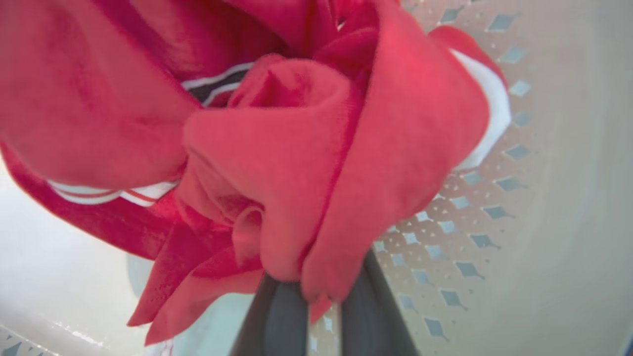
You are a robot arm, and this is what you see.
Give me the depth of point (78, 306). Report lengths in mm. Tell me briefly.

The distance between the lens and point (78, 306) is 154 mm.

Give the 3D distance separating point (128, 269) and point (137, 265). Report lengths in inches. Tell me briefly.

A straight line from point (128, 269) to point (137, 265) would be 0.3 in long.

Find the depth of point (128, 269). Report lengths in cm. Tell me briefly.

The camera sees point (128, 269) at a depth of 16.3 cm.

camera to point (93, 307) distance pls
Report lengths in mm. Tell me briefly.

Point (93, 307) sits 158 mm from the camera.

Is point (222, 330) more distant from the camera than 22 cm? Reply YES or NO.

NO

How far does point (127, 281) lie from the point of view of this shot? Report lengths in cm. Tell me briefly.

The distance between the lens and point (127, 281) is 16.4 cm.

